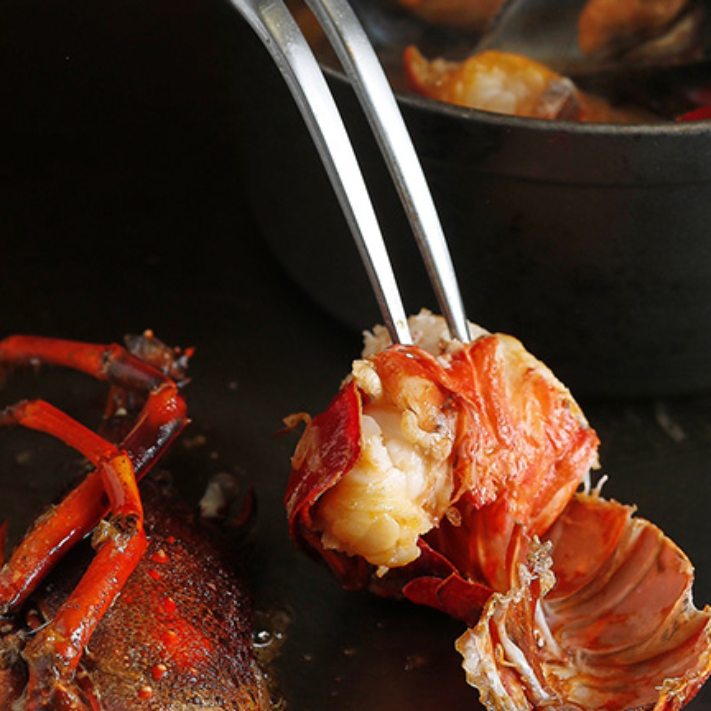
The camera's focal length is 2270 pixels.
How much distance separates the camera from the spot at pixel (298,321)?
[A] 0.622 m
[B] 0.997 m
[A] 0.622 m
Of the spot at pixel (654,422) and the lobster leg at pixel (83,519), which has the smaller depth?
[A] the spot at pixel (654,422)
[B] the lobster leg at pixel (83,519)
[B] the lobster leg at pixel (83,519)
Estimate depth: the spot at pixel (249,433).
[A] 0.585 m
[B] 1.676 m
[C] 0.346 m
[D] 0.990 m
[A] 0.585 m
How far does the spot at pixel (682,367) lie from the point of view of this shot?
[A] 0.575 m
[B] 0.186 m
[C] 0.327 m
[A] 0.575 m
